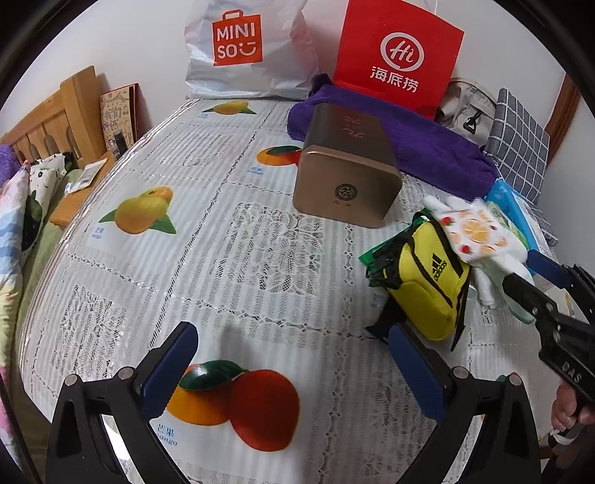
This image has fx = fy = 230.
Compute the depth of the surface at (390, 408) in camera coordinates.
around 11.8 centimetres
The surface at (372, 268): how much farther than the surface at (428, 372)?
around 9.1 centimetres
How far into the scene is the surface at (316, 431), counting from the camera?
around 10.8 centimetres
